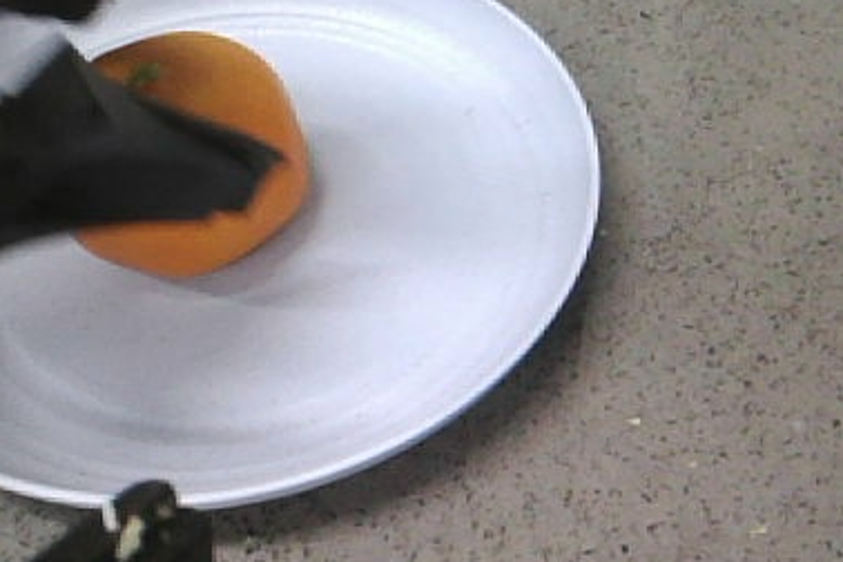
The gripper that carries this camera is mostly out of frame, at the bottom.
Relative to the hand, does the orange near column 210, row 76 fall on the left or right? left
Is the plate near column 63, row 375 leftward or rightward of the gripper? left
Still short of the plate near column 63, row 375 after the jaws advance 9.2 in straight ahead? no
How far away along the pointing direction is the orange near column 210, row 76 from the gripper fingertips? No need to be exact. approx. 0.21 m
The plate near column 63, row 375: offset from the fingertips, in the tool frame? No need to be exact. left 0.14 m / down 0.07 m / forward 0.19 m
